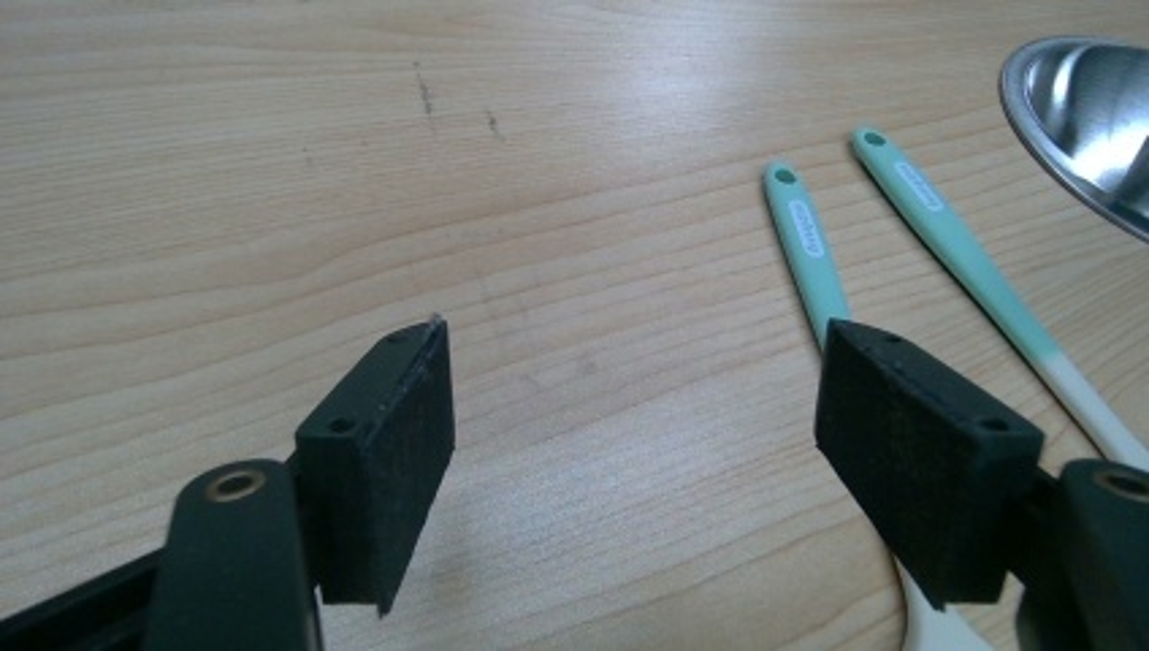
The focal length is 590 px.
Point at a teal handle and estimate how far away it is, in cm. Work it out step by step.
Location: (787, 196)
Opposite edges: (787, 259), (828, 245)
Apparent size = sqrt((828 - 787)^2 + (259 - 245)^2) = 43 px
Actual size ≈ 1.4 cm
Distance = focal length * actual size / apparent size = 590 * 1.4 / 43 = 19.2 cm
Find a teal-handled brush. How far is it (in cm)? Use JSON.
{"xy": [930, 218], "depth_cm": 20.5}
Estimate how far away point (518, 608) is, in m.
0.133
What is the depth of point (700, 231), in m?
0.197
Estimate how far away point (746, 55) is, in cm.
25.2
